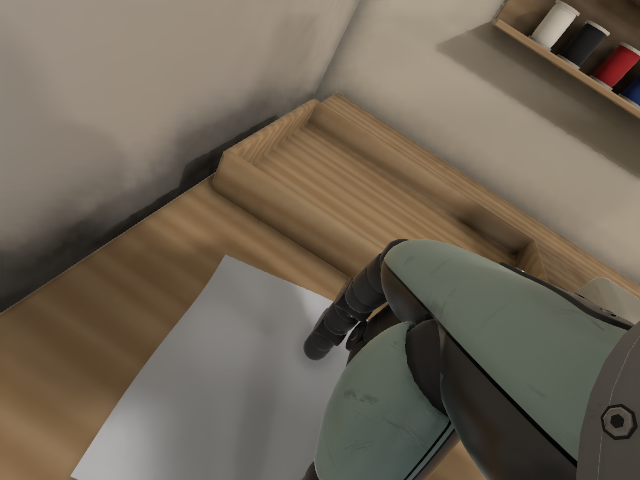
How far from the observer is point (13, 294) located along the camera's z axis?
22.1cm

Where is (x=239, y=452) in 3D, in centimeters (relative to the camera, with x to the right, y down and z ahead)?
(-3.5, 9.4, 16.9)

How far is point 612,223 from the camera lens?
0.580 m

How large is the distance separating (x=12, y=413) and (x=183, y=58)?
0.203m

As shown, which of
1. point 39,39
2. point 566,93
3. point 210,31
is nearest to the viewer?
point 39,39

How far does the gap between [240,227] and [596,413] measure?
246 millimetres

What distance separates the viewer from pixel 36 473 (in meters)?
0.135

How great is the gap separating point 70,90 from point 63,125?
0.059 feet

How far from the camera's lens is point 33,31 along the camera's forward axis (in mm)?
143

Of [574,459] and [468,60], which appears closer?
[574,459]

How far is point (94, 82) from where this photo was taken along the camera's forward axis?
0.184 meters

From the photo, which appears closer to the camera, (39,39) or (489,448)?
(489,448)

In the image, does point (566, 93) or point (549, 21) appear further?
point (566, 93)

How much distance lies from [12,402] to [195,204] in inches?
6.10

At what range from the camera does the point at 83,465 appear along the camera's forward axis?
142 millimetres

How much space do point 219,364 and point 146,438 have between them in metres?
0.046

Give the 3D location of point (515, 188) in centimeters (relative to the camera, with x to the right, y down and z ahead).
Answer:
(30.4, -8.0, 59.8)

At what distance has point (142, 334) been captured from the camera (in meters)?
0.188

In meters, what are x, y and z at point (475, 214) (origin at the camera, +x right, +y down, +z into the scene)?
(0.176, -0.029, 0.434)

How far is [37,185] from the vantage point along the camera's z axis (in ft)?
0.620

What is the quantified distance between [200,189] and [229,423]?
170mm

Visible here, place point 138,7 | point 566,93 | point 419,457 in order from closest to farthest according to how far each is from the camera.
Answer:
point 419,457 < point 138,7 < point 566,93

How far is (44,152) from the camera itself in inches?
7.13
